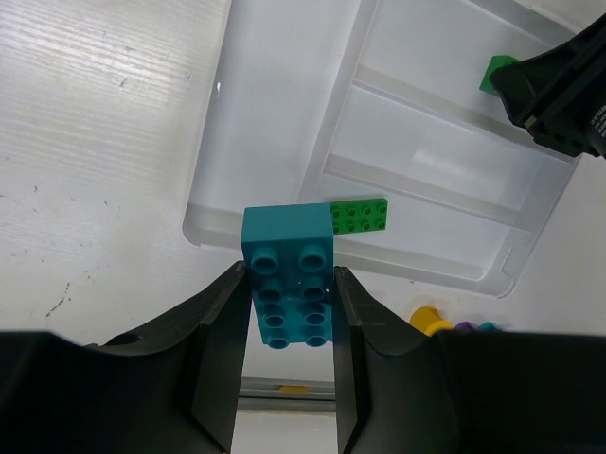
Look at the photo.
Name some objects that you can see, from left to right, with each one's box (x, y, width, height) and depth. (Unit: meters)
white divided tray: [184, 0, 392, 296], 0.326 m
green toy brick: [330, 199, 57, 36], 0.366 m
purple toy: [454, 322, 23, 9], 0.473 m
small teal toy: [477, 322, 25, 10], 0.487 m

